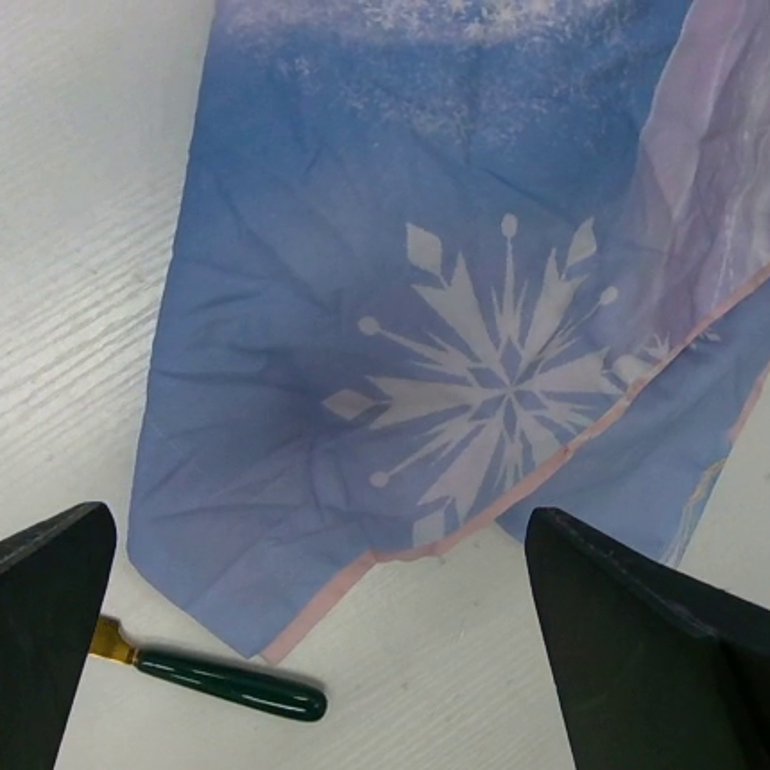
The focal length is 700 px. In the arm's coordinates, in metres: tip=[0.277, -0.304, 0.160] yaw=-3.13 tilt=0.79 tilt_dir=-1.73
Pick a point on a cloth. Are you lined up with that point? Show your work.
Cloth: pixel (473, 215)
Where the gripper would land if it went straight down: (275, 446)
Gap right in the picture ≈ 0.078 m
Gap up in the picture ≈ 0.092 m
Picture right, in the arm's axes = (cos(yaw), sin(yaw)) = (cos(-3.13), sin(-3.13)) = (-1.000, -0.012)
Picture up, in the arm's axes = (-sin(yaw), cos(yaw)) = (0.012, -1.000)
Move = gap right · picture right + gap up · picture up = 0.078 · (-1.000, -0.012) + 0.092 · (0.012, -1.000) = (-0.077, -0.093) m
New position = tip + move = (0.277, -0.304) + (-0.077, -0.093) = (0.200, -0.397) m
Length of the move = √((-0.077)² + (-0.093)²) = 0.121 m
Lined up (within 0.02 m)? 0.121 ≥ 0.02, so no
